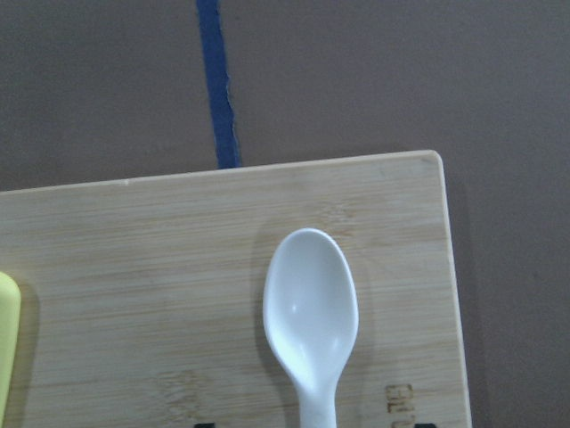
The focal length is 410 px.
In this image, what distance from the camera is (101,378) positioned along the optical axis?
0.15 meters

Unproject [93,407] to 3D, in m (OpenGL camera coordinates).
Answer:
(-0.070, -0.070, -0.151)

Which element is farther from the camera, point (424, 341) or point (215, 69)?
point (215, 69)

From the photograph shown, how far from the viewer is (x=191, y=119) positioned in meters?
0.17

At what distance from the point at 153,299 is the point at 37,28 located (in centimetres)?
12.5

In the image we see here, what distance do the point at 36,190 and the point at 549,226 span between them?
0.669 ft

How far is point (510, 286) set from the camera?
0.17 m

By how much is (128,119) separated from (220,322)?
0.09m

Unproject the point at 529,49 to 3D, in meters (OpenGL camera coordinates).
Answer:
(0.103, 0.070, -0.174)

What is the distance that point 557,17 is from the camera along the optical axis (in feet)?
0.57

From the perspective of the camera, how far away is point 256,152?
0.17m

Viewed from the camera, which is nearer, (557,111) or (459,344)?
(459,344)

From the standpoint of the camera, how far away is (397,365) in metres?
0.15

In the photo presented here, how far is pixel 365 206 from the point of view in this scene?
15.5cm

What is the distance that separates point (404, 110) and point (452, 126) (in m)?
0.02

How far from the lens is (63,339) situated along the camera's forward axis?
15.2cm

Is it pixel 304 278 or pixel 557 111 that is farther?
pixel 557 111

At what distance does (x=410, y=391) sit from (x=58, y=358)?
5.10 inches

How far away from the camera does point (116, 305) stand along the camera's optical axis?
15.3cm

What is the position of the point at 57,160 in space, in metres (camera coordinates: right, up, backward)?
(-0.094, 0.023, -0.172)

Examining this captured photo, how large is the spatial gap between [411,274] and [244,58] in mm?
110
